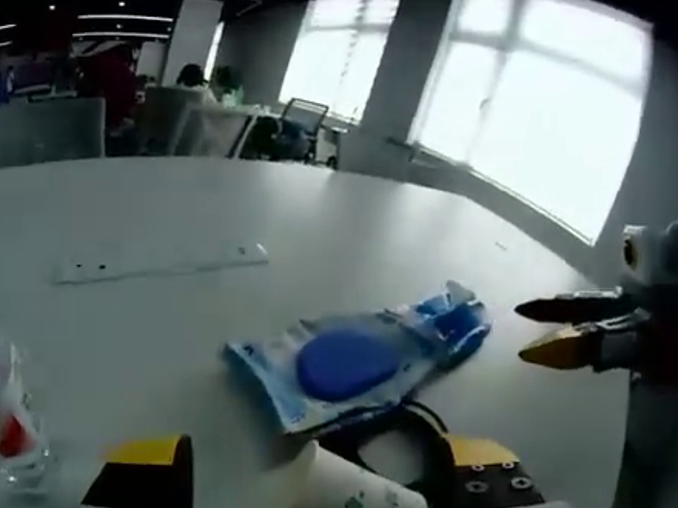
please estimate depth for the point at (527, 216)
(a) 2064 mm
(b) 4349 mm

a

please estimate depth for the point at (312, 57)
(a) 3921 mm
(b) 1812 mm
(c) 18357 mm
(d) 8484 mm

a

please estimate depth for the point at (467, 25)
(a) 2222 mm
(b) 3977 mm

a

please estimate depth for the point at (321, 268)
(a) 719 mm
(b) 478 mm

b

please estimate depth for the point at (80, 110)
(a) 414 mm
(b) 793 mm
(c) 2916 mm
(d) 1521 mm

b

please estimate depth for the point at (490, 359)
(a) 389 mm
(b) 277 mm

a

